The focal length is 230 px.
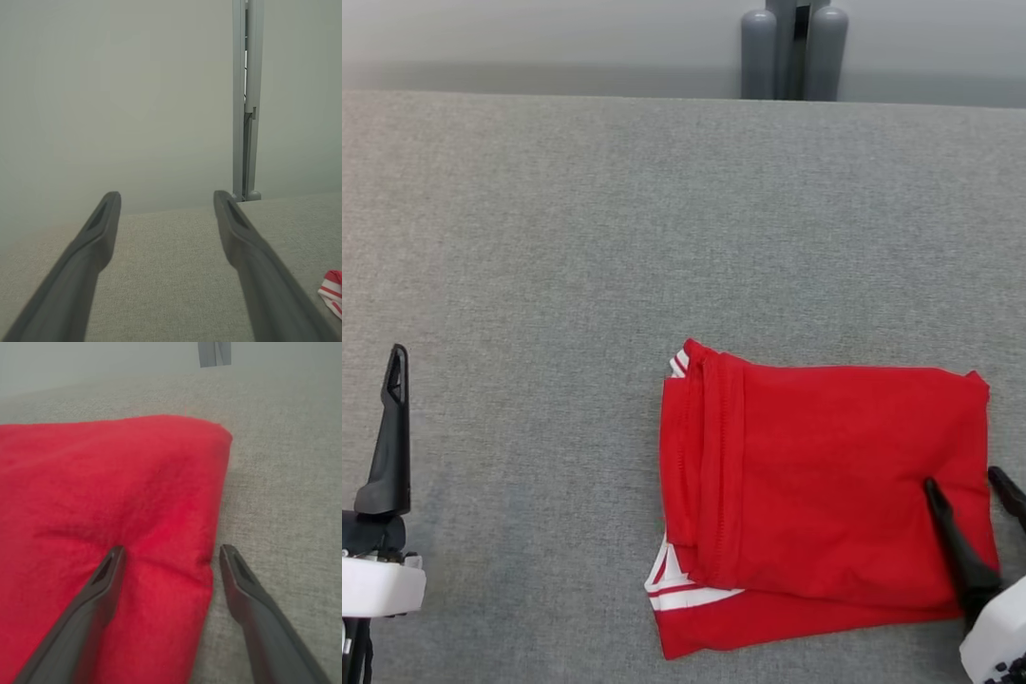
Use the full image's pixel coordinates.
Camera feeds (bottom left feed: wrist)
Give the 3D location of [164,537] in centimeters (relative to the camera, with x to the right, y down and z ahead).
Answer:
(-0.3, 1.1, 10.4)

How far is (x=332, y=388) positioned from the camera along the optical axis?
7.49 inches

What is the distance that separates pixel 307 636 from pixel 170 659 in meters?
0.050

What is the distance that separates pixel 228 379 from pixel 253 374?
0.083 feet

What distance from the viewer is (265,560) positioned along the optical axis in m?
0.101

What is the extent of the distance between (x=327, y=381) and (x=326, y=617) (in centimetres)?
20.4

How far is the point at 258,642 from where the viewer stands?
0.209 feet

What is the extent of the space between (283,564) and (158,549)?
5.4 centimetres

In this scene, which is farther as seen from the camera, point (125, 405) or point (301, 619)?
point (125, 405)

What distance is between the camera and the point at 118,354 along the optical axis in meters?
0.627

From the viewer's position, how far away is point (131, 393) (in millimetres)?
276

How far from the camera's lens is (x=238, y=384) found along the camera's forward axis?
23.0cm

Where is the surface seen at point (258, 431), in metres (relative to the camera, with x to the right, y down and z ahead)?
(0.059, -0.055, 0.164)

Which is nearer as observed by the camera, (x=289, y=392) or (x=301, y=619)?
(x=301, y=619)

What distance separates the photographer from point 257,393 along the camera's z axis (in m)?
0.208

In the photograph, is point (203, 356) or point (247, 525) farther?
point (203, 356)

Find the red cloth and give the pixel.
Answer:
(32, 508)

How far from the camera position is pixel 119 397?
0.274 metres
